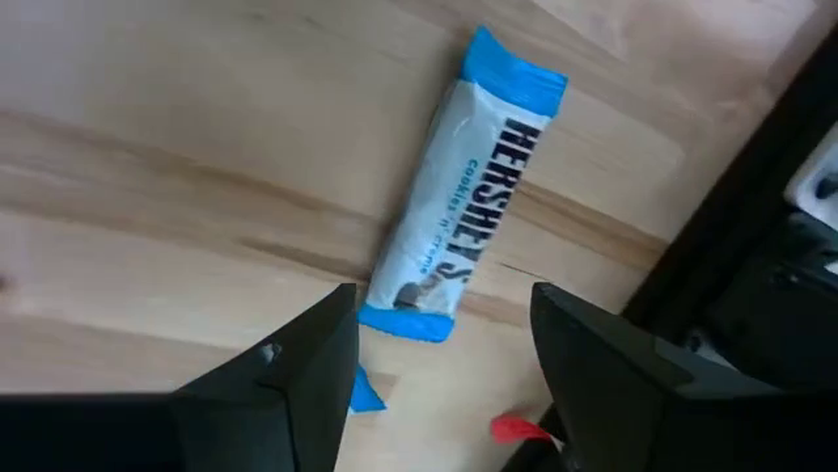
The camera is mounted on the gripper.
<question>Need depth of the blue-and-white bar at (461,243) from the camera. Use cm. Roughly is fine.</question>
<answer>About 13 cm</answer>
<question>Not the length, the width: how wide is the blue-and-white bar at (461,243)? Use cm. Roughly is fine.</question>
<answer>About 3 cm</answer>
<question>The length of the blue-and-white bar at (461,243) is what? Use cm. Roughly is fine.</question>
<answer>About 9 cm</answer>
